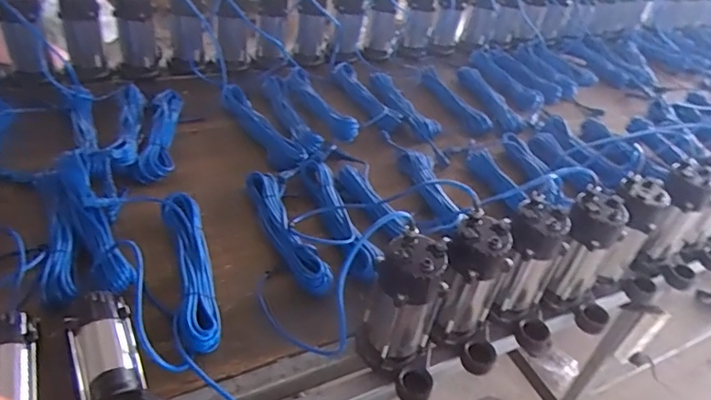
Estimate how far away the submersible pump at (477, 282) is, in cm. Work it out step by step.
Opposite edges: (491, 216), (466, 370)
Actual span ≈ 25.8 cm
Apparent span = √((491 - 466)² + (370 - 216)²) = 156 px
Focal length ≈ 520 px
Depth = focal length · actual span / apparent span = 520 · 25.8 / 156 = 86.0 cm
